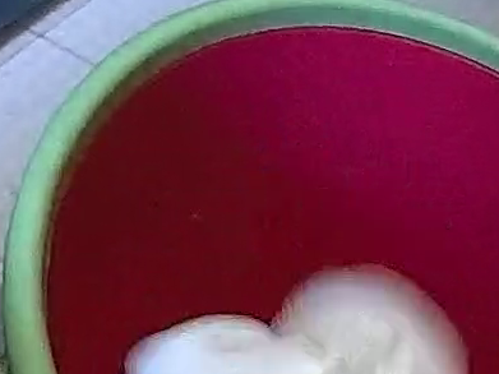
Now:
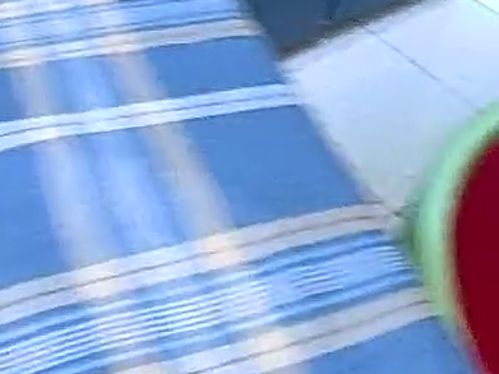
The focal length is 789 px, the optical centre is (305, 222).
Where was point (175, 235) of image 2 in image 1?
out of view
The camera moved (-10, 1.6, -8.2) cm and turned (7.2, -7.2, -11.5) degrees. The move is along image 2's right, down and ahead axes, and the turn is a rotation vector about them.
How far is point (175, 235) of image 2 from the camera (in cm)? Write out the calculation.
Match in image 1: out of view, so can't triangulate
Depth by eye: about 24.9 cm
